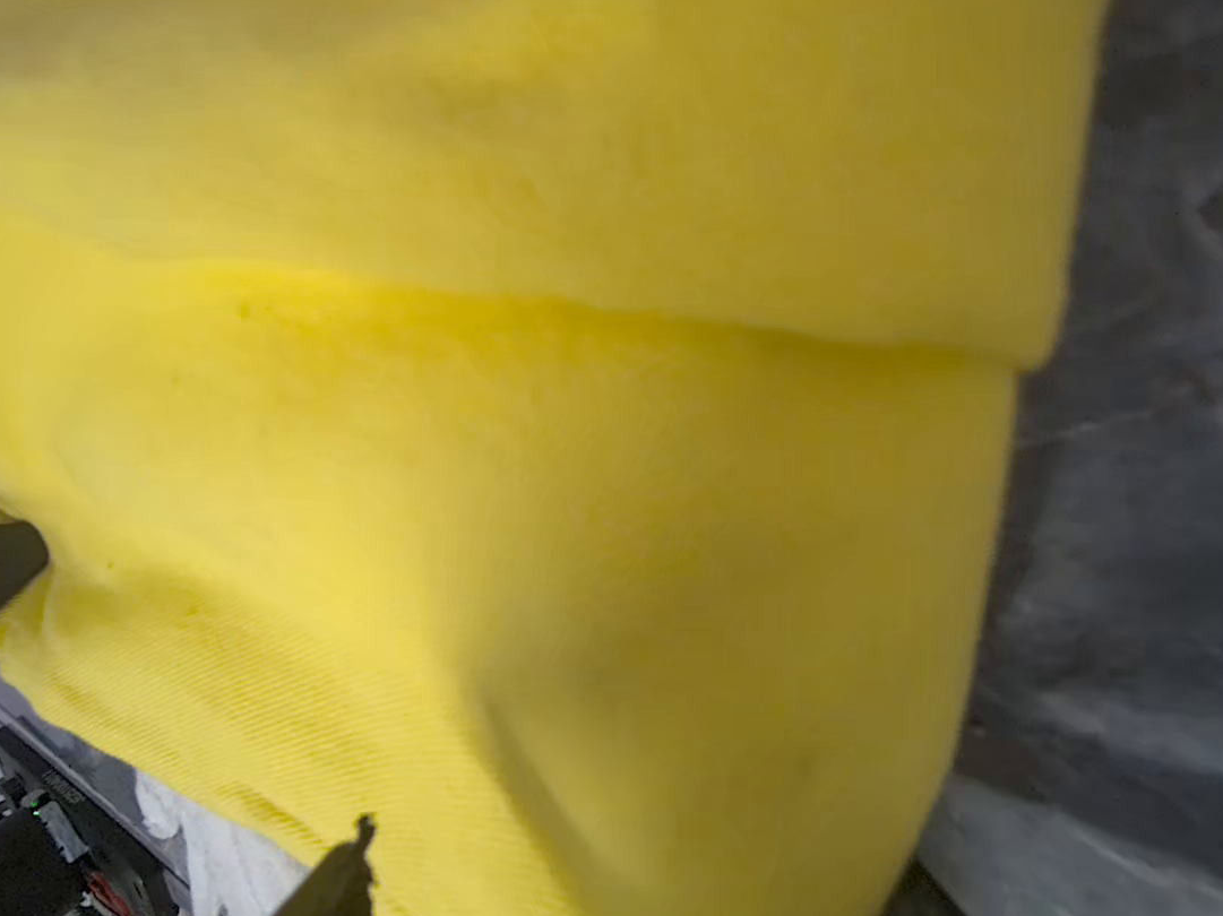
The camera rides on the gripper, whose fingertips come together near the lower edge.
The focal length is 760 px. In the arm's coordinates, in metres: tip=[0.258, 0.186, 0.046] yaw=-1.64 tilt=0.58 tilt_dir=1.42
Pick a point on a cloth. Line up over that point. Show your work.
Cloth: pixel (599, 93)
Where the gripper would land: (725, 729)
Gap right in the image ~ -0.005 m
Gap up in the image ~ 0.086 m
Image right, in the arm's axes = (cos(yaw), sin(yaw)) = (cos(-1.64), sin(-1.64)) = (-0.069, -0.998)
Image up, in the arm's axes = (-sin(yaw), cos(yaw)) = (0.998, -0.069)
Move = gap right * image right + gap up * image up = -0.005 * (-0.069, -0.998) + 0.086 * (0.998, -0.069) = (0.086, -0.001) m
Target = tip + move = (0.258, 0.186) + (0.086, -0.001) = (0.344, 0.185) m
Distance to move = sqrt(0.086**2 + (-0.001)**2) = 0.086 m
Already lined up (within 0.02 m)? 0.086 >= 0.02, so no
